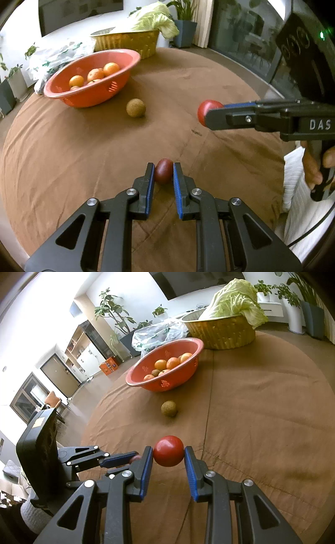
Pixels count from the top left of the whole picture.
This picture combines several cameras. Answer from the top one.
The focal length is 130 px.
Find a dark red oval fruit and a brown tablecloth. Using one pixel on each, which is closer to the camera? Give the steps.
Dark red oval fruit: at (163, 170), depth ≈ 12.1 cm
Brown tablecloth: at (84, 146), depth ≈ 16.7 cm
Comparison: 12.1 < 16.7
Closer to the camera: dark red oval fruit
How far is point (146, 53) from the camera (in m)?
0.364
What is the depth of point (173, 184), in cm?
14.3
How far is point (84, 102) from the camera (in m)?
0.191
